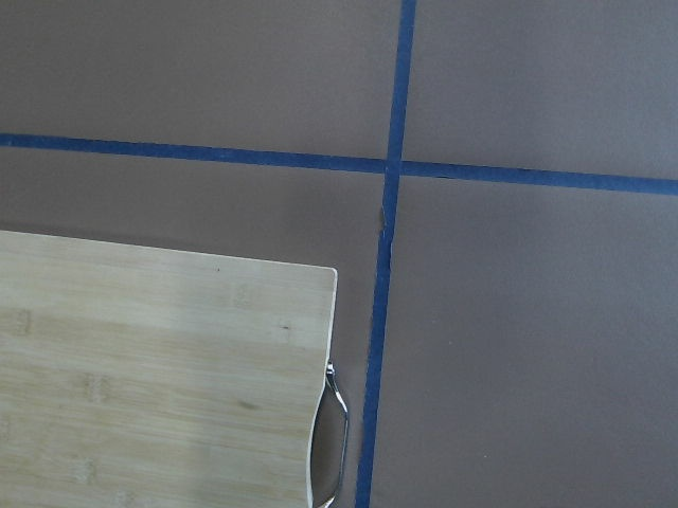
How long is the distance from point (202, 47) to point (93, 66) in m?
0.085

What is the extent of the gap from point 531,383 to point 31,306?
353mm

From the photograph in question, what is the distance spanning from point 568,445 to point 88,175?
15.32 inches

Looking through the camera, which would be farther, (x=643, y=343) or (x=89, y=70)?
(x=89, y=70)

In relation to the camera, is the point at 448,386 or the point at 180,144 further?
the point at 180,144

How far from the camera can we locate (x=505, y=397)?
0.333 metres

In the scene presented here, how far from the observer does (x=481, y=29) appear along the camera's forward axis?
0.343 m

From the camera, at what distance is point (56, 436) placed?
33.9 cm

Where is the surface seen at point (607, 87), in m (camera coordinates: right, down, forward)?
(0.183, -0.113, 0.334)

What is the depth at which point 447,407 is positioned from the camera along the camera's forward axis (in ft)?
1.100

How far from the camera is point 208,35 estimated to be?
1.180 feet

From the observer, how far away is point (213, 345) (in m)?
0.337

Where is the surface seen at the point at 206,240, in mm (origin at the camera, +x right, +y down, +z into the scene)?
(-97, -8, 353)

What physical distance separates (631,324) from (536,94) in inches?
6.64

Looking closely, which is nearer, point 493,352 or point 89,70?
point 493,352

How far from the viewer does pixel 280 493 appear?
1.077 ft

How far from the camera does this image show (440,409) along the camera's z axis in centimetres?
33.6

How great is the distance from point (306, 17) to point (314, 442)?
30.3 centimetres

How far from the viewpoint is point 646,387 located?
0.325m

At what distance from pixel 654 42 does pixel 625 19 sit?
0.025 meters

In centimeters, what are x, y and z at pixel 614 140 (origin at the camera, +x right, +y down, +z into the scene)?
(18.7, -7.6, 33.3)
